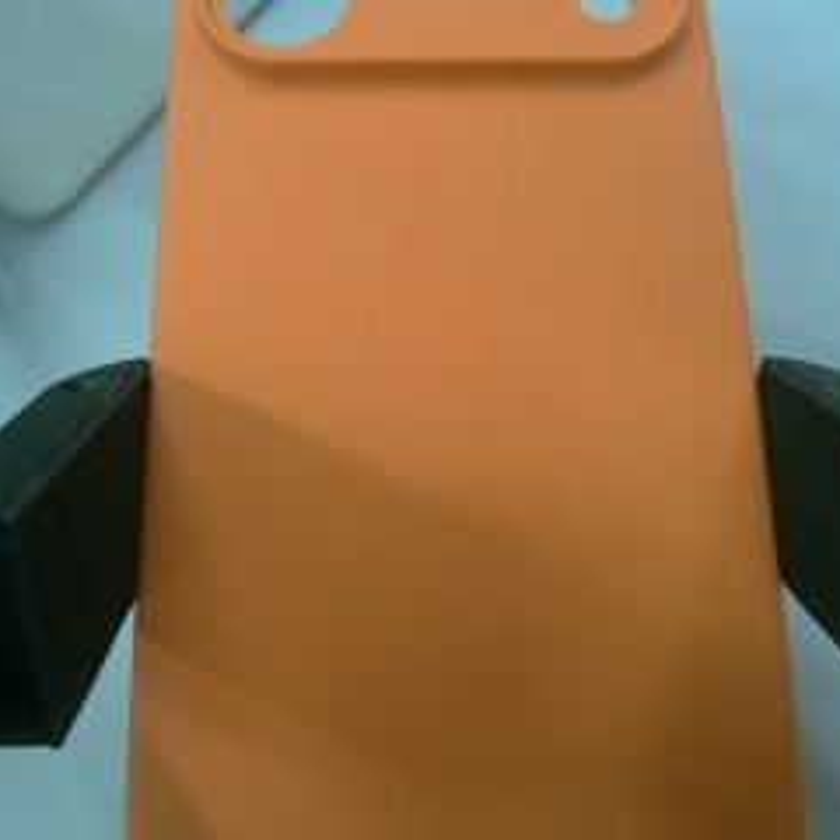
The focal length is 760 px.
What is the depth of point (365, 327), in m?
0.086
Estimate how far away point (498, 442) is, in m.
0.084
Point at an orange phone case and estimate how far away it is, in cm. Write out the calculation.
Pixel: (463, 635)
Edges: (155, 419), (754, 419)
Size in the image = 754 - 155 = 599 px
Physical size: about 6.7 cm
Distance from the camera = focal length * physical size / size in the image = 760 * 6.7 / 599 = 8.5 cm
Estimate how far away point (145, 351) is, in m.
0.227
